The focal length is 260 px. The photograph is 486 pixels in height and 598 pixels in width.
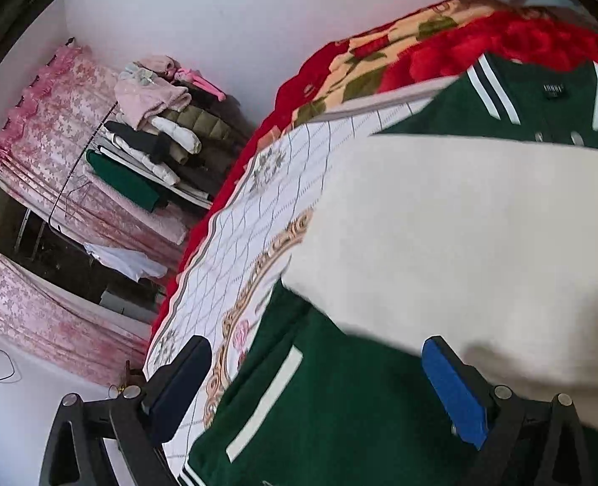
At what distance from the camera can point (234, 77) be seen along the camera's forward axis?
53.05 inches

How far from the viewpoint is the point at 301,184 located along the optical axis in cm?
40.6

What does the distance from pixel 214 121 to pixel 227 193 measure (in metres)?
0.975

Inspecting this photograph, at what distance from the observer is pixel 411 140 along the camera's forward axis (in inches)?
9.08

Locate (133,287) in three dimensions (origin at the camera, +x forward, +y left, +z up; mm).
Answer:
(2348, 1812, -443)

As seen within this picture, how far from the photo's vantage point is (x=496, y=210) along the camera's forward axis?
144 mm

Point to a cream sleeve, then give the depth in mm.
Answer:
[481,246], 145 mm

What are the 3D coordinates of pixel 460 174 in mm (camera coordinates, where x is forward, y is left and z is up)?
(177, -131, 59)

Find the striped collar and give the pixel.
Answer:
(544, 95)

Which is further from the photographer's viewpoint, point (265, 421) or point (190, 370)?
point (265, 421)

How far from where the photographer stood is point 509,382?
3.67 inches

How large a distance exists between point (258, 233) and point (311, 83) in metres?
0.622

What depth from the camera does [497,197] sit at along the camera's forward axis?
14.5cm

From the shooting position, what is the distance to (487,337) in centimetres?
11.8

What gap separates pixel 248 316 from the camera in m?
0.333

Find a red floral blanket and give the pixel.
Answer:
(397, 57)

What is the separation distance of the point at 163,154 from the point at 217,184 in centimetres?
41.6

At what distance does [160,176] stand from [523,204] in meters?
1.649

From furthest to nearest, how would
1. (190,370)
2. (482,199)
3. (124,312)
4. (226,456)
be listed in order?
(124,312) > (226,456) > (482,199) > (190,370)

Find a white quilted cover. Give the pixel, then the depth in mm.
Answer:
(271, 212), 434 mm

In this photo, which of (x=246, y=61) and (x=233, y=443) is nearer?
(x=233, y=443)
